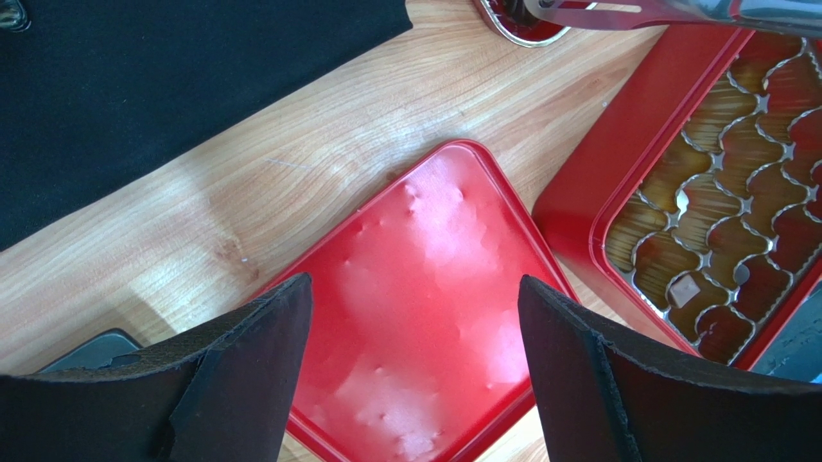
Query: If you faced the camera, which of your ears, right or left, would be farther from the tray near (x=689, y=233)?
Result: Right.
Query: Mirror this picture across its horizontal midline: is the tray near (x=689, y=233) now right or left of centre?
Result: Right.
